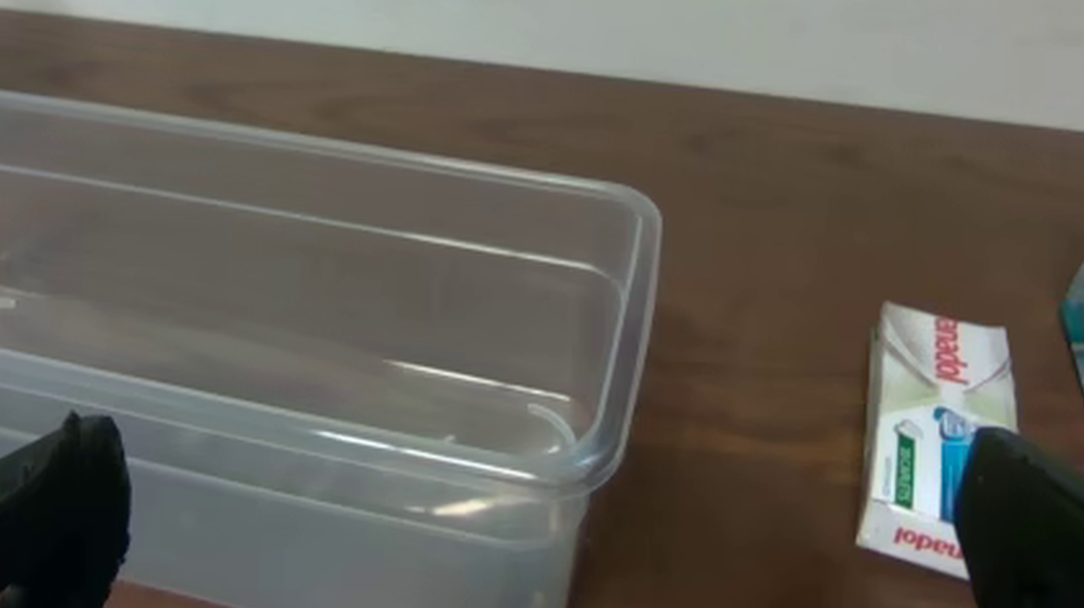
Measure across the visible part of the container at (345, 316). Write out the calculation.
Real size ≈ 15.8 cm
Edges: (132, 580), (203, 123)
Size in pixels = √((203 - 132)² + (580 - 123)²) = 462 px
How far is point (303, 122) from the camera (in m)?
0.535
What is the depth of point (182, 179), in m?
0.332
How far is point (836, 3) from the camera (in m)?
0.570
